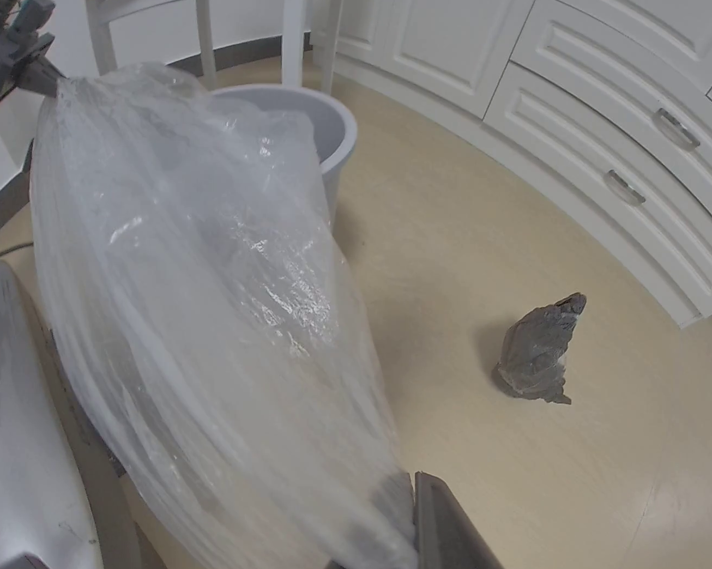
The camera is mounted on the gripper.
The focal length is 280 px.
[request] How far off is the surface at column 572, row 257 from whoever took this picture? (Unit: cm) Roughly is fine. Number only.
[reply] 53
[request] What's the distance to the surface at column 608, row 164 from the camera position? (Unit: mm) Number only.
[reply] 475
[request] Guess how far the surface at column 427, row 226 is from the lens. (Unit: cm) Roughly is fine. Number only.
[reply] 53
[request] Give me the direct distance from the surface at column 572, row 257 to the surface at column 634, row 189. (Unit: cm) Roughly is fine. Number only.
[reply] 23
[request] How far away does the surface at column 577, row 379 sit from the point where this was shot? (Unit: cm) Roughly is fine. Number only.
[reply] 36
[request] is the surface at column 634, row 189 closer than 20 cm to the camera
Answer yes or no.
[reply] No
